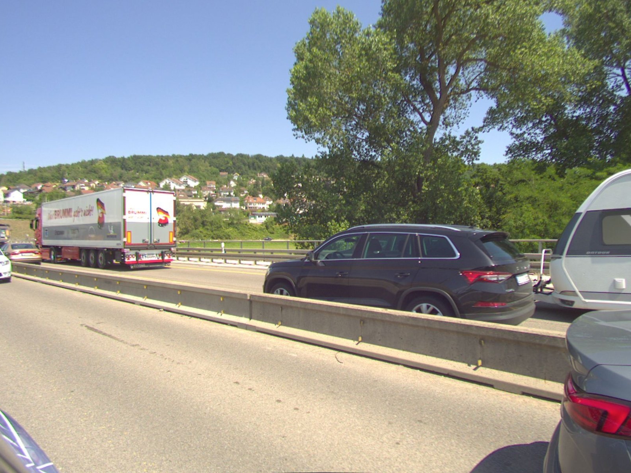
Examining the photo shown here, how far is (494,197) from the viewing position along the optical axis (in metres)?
33.5

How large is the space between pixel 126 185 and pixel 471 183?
19.5 meters

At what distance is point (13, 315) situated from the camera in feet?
26.5

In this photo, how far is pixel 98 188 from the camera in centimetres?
2020

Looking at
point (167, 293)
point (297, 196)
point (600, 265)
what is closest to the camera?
point (600, 265)

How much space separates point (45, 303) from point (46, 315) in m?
2.08

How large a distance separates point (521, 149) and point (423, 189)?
14569mm

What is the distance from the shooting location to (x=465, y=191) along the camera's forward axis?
2469 centimetres

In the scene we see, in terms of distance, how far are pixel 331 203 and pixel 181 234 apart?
11102 mm

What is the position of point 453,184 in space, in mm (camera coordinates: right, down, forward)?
(9114, -3345, 25628)

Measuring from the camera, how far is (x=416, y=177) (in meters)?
27.4

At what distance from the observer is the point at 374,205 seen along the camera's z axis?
3086 cm

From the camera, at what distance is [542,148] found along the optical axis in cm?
3670

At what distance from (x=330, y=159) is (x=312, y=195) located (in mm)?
3735

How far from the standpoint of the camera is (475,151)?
91.2ft

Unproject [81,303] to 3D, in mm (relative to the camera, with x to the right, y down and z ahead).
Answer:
(-5622, 1568, 9598)

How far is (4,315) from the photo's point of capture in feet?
27.1

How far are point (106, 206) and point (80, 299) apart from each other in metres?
10.7

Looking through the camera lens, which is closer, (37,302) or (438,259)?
(438,259)

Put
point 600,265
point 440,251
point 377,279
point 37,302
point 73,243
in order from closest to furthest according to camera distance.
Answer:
point 600,265, point 440,251, point 377,279, point 37,302, point 73,243

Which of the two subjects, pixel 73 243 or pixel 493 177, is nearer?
pixel 73 243

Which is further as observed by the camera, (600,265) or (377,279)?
(377,279)

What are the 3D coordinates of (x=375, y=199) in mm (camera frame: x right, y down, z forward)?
(4609, -2729, 29797)
